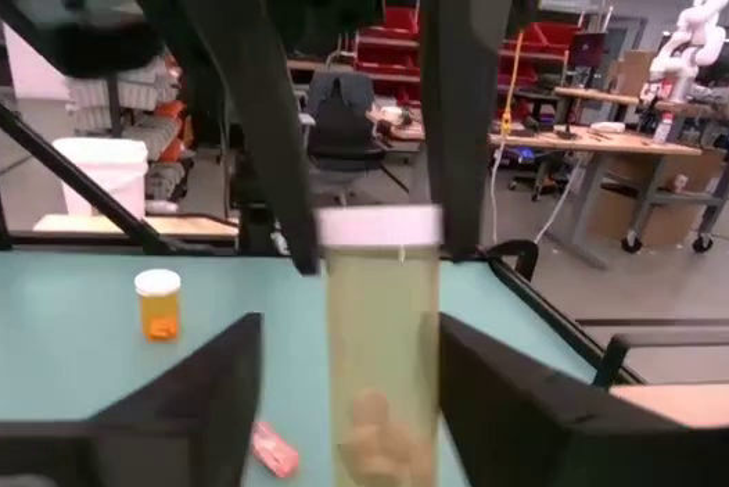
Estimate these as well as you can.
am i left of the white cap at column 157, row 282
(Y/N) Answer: N
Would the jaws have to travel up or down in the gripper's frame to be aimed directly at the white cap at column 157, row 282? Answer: down
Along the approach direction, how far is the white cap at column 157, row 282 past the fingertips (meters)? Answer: 0.341
